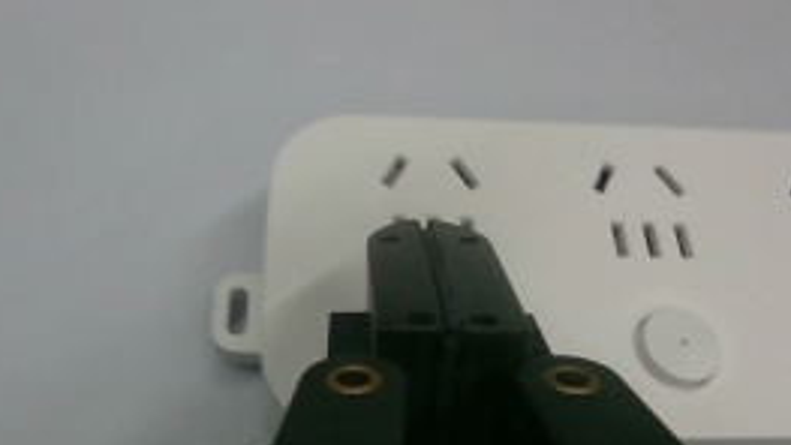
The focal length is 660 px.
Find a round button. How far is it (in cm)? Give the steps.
Location: (678, 347)
Edges: (648, 316), (710, 378)
Size in pixels = √((710 - 648)² + (378 - 316)²) = 88 px
Real size ≈ 1.5 cm
Distance = focal length · real size / size in pixels = 660 · 1.5 / 88 = 11.2 cm
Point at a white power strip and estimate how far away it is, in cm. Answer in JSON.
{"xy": [771, 272], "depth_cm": 12.6}
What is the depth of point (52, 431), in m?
0.131
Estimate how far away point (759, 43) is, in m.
0.199
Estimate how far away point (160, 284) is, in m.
0.147
